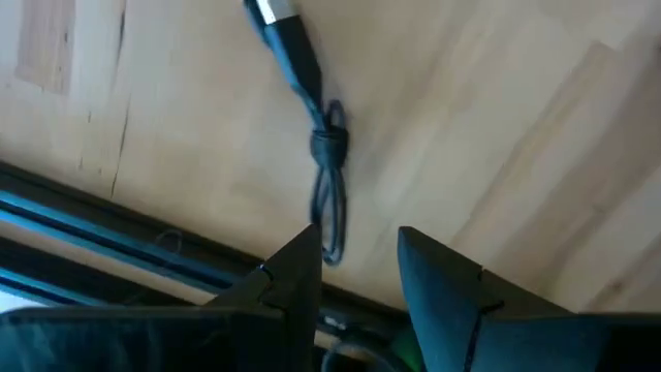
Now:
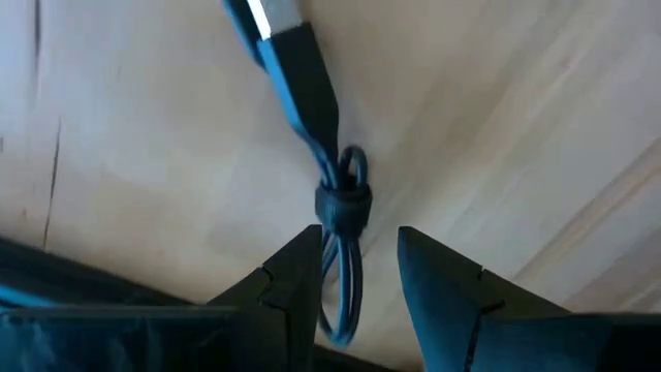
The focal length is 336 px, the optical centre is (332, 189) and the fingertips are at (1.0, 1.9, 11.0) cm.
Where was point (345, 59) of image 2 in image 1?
[326, 40]
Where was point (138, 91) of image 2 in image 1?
[185, 72]
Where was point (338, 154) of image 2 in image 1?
[323, 106]
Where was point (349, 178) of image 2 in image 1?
[332, 126]
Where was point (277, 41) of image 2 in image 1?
[278, 26]
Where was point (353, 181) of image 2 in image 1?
[335, 128]
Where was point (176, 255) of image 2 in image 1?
[208, 202]
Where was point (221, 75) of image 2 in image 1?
[240, 55]
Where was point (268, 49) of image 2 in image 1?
[271, 31]
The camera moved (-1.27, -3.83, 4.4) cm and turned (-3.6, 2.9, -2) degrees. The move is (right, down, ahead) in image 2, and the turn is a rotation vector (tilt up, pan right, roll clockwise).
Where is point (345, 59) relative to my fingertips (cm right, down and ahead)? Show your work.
Match in image 1: (326, 40)
Lens distortion: small
With the camera's turn undone = (326, 40) rotated by (3.6, -2.9, 2) degrees = (314, 13)
Shift in y = 13 - 59 = -46 px
Pixels from centre = 13 - 189 = -176 px
Depth = (focal length * move down - pixels from centre * move ahead) / shift = (336 * (-3.83) - (-176) * 4.4) / (-46) = (-1286.88 - (-774.4)) / (-46) = -512.48 / (-46) = 11.1 cm
Right of the camera = (x - centre x) * depth / focal length = (345 - 332) * 11.1 / 336 = 0.4 cm
Down from the camera = (y - centre y) * depth / focal length = (59 - 189) * 11.1 / 336 = -4.3 cm
Offset = (right, down, depth) - fingertips = (0.4, -4.3, 11.1) - (1.0, 1.9, 11.0) = (-0.6, -6.2, 0.1) cm
If I closed now, would that point be between the fingertips? no
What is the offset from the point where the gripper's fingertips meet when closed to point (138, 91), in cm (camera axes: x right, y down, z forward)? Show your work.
Match in image 1: (185, 72)
Lens distortion: small
With the camera's turn undone = (185, 72) rotated by (3.6, -2.9, 2) degrees = (165, 39)
Shift in y = 39 - 91 = -52 px
Pixels from centre = 39 - 189 = -150 px
Depth = (focal length * move down - pixels from centre * move ahead) / shift = (336 * (-3.83) - (-150) * 4.4) / (-52) = (-1286.88 - (-660)) / (-52) = -626.88 / (-52) = 12.1 cm
Right of the camera = (x - centre x) * depth / focal length = (138 - 332) * 12.1 / 336 = -7.0 cm
Down from the camera = (y - centre y) * depth / focal length = (91 - 189) * 12.1 / 336 = -3.5 cm
Offset = (right, down, depth) - fingertips = (-7.0, -3.5, 12.1) - (1.0, 1.9, 11.0) = (-8.0, -5.4, 1.1) cm
If I closed now, would that point be between the fingertips? no
